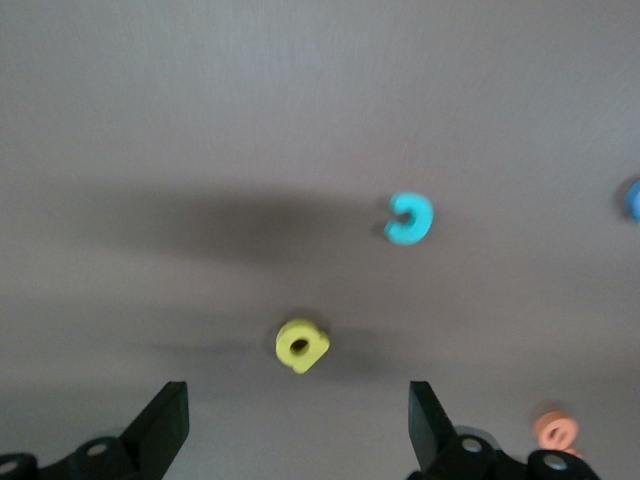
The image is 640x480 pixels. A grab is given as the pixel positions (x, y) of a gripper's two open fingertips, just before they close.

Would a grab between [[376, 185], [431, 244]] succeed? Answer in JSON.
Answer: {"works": true}

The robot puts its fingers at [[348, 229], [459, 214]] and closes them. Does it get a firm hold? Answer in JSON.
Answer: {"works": true}

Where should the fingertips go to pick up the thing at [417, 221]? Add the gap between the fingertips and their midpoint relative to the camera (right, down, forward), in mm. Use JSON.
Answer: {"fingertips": [[365, 211], [445, 224]], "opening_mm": 44, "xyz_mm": [43, -14, 201]}

